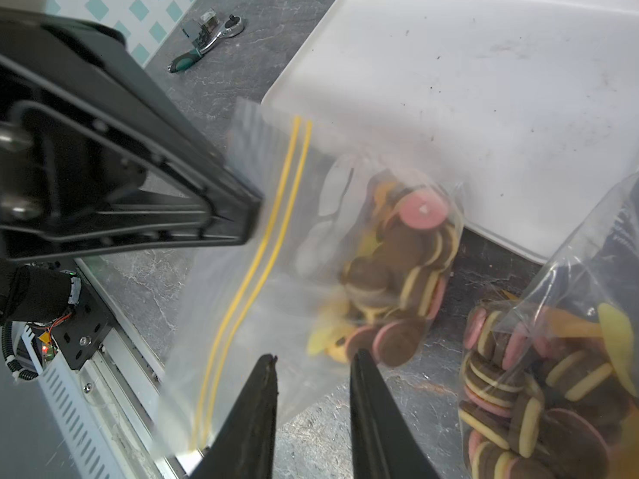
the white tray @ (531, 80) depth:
29.6 centimetres
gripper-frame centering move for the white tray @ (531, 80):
Right by 22.4 centimetres and up by 6.7 centimetres
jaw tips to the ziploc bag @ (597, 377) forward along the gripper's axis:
4.6 centimetres
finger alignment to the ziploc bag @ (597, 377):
Right by 16.2 centimetres and down by 6.4 centimetres
